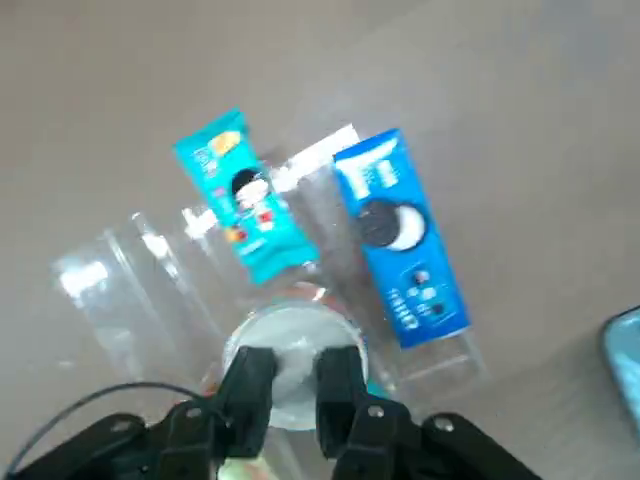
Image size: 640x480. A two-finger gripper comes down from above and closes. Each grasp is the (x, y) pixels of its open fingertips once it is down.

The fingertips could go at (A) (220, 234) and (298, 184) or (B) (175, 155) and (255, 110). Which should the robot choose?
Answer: A

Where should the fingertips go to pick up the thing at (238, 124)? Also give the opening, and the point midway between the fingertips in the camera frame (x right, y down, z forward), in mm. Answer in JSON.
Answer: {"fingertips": [[215, 222], [292, 180]], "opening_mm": 70, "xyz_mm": [-55, -34, 306]}

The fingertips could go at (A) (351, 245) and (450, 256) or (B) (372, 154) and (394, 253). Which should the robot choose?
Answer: A

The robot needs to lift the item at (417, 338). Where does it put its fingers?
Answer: [[352, 256], [441, 223]]

